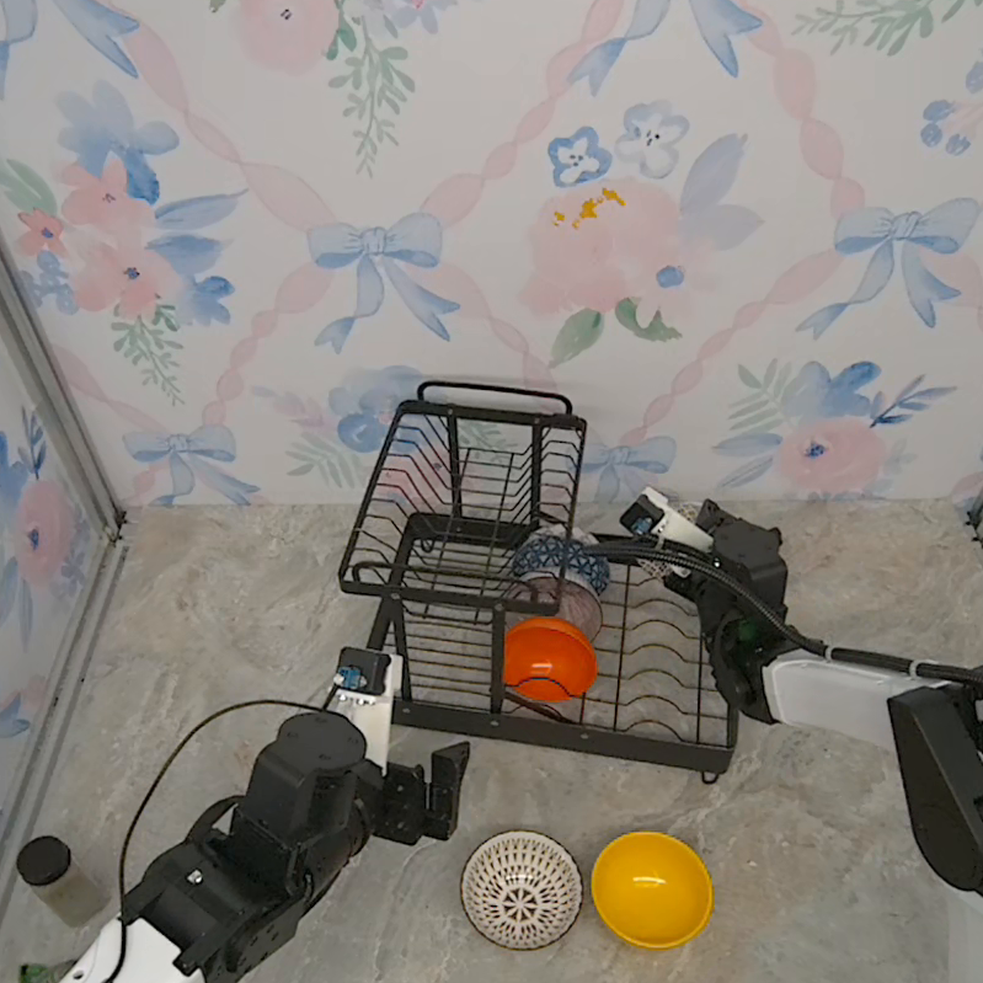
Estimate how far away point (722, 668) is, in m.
0.805
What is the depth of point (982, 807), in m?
0.559
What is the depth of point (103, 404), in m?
1.131
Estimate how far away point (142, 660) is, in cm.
107.8
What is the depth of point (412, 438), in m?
0.962
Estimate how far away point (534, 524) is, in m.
1.107
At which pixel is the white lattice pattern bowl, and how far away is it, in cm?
(519, 882), 89.7 cm
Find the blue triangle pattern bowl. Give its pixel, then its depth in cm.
(566, 550), 111.2 cm
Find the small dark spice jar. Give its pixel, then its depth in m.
(43, 859), 0.816 m
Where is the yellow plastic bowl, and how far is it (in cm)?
(652, 891), 86.9 cm
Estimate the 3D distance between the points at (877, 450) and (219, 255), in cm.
83.9
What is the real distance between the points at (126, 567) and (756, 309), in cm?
83.6
